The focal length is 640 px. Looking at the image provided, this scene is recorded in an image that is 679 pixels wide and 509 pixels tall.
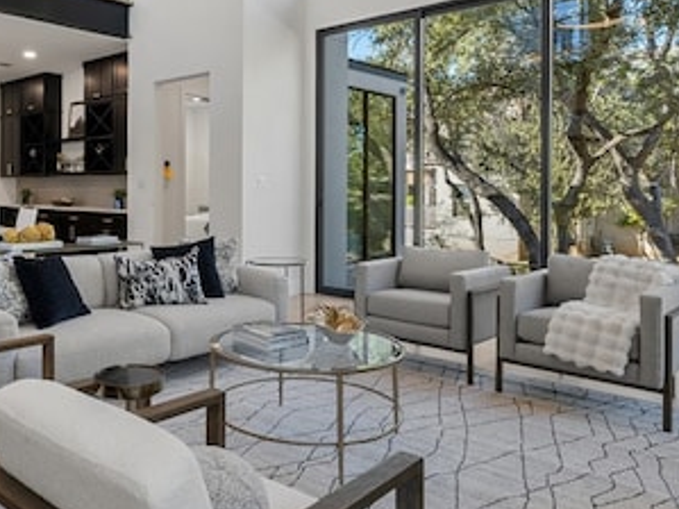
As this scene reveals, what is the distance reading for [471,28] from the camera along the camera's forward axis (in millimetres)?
6060

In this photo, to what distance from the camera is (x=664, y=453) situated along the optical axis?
327cm

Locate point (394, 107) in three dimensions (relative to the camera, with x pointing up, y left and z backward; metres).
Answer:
(1.53, -0.52, -6.70)

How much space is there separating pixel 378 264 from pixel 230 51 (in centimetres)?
299

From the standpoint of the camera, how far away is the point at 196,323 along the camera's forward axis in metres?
3.75

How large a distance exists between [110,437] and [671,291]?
3.37 m

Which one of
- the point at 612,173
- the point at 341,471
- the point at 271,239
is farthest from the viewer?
the point at 271,239

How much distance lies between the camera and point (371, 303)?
4.45m

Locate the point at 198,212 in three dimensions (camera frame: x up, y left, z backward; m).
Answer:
(0.54, 1.82, -7.92)

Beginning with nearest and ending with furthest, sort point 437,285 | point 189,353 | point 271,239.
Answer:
point 189,353 < point 437,285 < point 271,239

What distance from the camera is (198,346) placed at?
376cm

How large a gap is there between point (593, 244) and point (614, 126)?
946 mm

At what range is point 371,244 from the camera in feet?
22.8

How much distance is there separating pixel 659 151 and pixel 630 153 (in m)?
0.19

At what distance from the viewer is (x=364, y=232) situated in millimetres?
6999

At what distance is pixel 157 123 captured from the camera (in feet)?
22.4

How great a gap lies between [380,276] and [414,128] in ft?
7.84

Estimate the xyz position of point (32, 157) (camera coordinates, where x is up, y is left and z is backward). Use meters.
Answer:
(1.37, 4.39, -8.42)

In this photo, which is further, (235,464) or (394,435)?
(394,435)

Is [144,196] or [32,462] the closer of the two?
[32,462]

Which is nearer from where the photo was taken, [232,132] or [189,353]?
[189,353]

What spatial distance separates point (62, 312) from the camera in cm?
326

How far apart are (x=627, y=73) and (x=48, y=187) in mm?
7267
